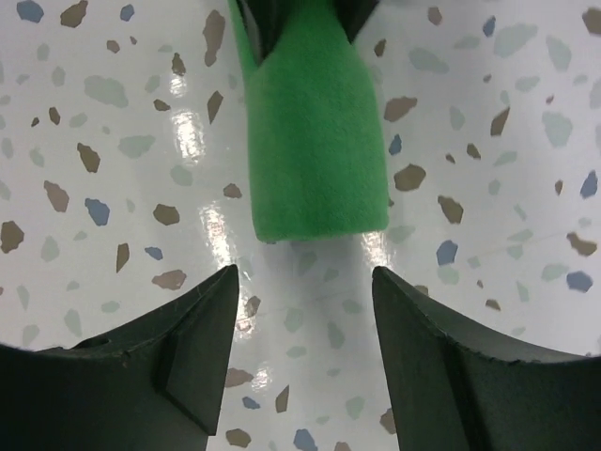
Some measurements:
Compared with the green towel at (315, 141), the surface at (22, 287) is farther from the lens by 7.2 centimetres.
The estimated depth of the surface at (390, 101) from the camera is 21.2 centimetres.
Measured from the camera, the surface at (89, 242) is 22.1 centimetres away.
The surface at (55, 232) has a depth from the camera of 22.1 centimetres.
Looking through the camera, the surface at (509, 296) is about 22.0 centimetres away.
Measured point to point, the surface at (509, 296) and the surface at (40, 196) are 28.8 centimetres apart.
